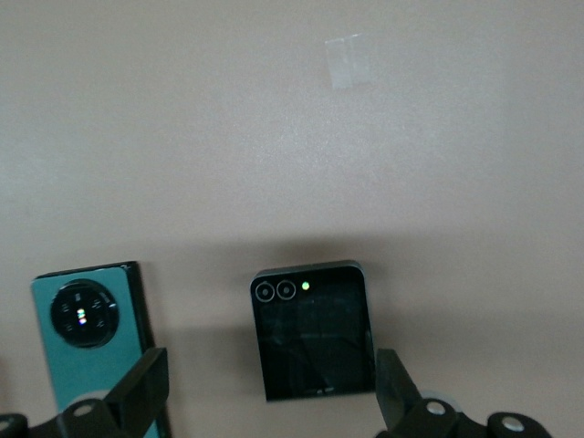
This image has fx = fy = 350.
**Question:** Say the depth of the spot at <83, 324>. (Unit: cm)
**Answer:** 23.0

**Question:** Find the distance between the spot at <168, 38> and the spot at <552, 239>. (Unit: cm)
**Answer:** 26.9

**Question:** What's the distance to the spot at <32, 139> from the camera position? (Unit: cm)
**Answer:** 23.5

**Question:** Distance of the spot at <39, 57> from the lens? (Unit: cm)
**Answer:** 23.0

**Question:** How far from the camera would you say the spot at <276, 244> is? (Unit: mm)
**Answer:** 229

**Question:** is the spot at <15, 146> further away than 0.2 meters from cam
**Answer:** yes

